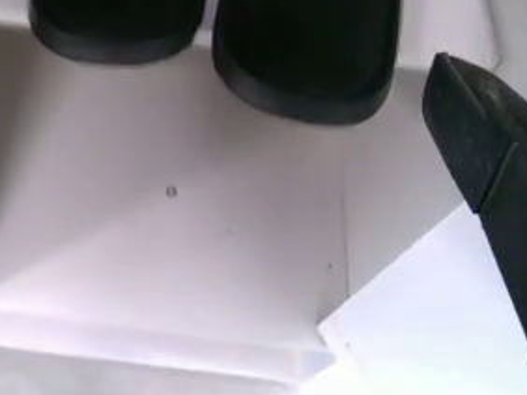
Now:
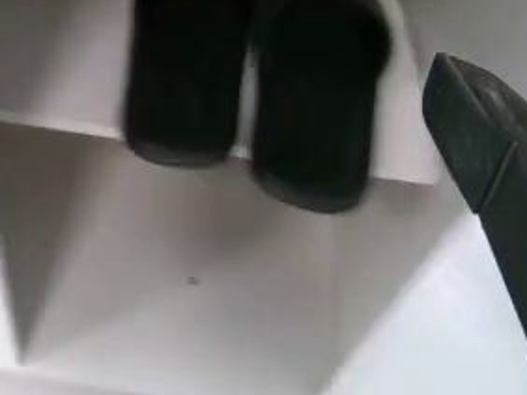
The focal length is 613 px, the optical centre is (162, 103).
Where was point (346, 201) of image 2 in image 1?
[358, 108]
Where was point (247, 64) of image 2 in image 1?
out of view
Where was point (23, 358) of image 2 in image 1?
out of view
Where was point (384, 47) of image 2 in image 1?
out of view
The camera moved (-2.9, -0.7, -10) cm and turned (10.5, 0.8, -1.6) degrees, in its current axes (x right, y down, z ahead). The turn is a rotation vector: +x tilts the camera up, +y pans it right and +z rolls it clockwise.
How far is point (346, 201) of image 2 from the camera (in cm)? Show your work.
In image 1: (358, 108)
Lens distortion: small
Without the rotation = (358, 108) rotated by (-10.5, -0.8, 1.6) degrees = (350, 227)
Shift in y = 227 - 201 = 26 px
Pixels from centre = 227 - 103 = 124 px
Depth = (focal length * move down - pixels from centre * move ahead) / shift = (613 * (-0.7) - 124 * (-10)) / 26 = (-429.1 - (-1240)) / 26 = 810.9 / 26 = 31.2 cm
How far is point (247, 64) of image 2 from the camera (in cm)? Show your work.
In image 1: out of view, so can't triangulate
Depth ≈ 35.7 cm
